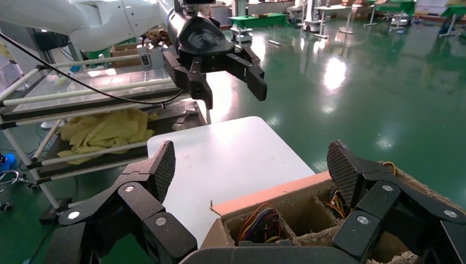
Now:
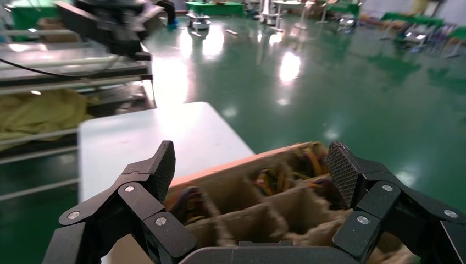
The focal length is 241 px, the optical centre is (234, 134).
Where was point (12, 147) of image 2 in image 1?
[90, 159]
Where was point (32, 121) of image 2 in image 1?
[106, 137]
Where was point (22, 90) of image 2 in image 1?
[100, 111]
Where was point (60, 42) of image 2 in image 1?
[127, 66]
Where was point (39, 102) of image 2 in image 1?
[112, 120]
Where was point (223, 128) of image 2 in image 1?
[277, 142]
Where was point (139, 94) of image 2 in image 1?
[192, 109]
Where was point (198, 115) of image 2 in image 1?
[253, 130]
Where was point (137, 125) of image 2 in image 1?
[196, 140]
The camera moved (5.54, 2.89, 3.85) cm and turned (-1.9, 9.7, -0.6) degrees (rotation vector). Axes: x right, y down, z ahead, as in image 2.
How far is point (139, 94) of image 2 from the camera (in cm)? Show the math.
In image 1: (192, 109)
Lens distortion: small
With the camera's turn undone = (192, 109) rotated by (1.9, -9.7, 0.6) degrees = (148, 99)
Shift in x = 148 − 139 = 9 px, too small to triangulate
Estimated depth ≈ 170.5 cm
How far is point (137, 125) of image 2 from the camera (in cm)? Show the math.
In image 1: (196, 140)
Lens distortion: small
With the camera's turn undone = (196, 140) rotated by (1.9, -9.7, 0.6) degrees = (153, 131)
Shift in x = 153 − 137 = 16 px
Pixels from centre = 153 − 234 = -81 px
Depth = (focal length × move right − pixels from centre × move ahead) / shift = (241 × 5.54 − (-81) × 3.85) / 16 = (1335.14 − (-311.85)) / 16 = 1646.99 / 16 = 102.9 cm
